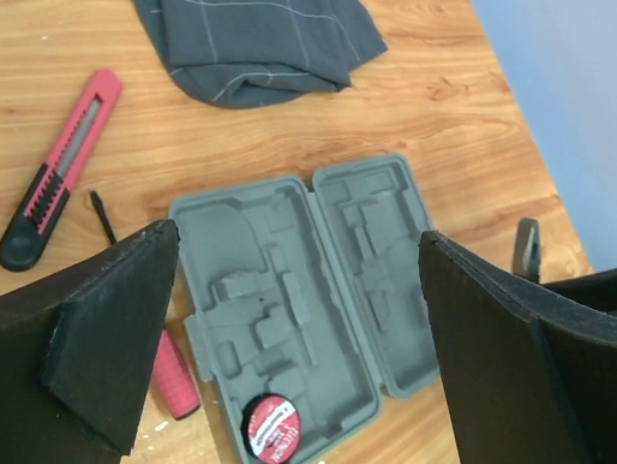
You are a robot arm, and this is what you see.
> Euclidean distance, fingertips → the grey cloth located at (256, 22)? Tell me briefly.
Right now, the grey cloth located at (256, 22) is 32.1 centimeters from the gripper tips.
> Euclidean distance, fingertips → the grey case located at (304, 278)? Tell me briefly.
Right now, the grey case located at (304, 278) is 24.4 centimeters from the gripper tips.
